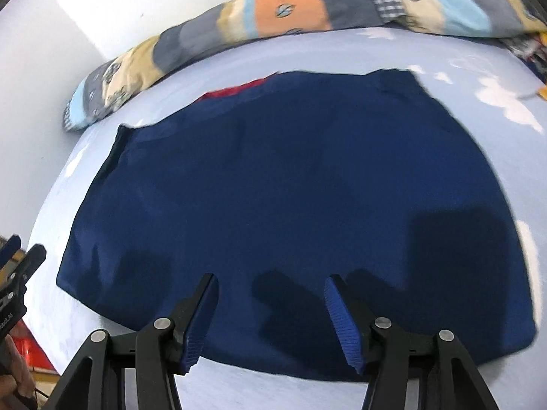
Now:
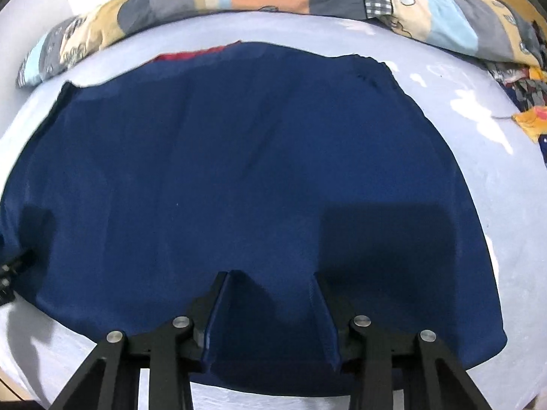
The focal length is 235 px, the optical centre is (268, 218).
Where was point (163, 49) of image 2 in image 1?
[206, 86]
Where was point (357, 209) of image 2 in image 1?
[396, 216]
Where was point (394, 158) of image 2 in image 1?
[426, 164]
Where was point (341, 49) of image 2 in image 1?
[369, 62]
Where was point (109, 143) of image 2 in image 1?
[175, 179]
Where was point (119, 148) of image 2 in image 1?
[185, 184]
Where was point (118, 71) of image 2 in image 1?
[167, 110]
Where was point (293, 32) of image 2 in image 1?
[321, 52]
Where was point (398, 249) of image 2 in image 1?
[435, 248]
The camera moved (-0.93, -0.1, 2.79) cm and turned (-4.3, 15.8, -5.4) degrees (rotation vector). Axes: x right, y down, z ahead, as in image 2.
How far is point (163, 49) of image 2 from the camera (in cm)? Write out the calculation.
In image 1: (206, 86)
Lens distortion: too large to triangulate
Depth by eye ≈ 31.5 cm
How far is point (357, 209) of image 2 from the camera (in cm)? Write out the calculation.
In image 1: (396, 216)
Lens distortion: too large to triangulate
Depth by eye ≈ 14.5 cm
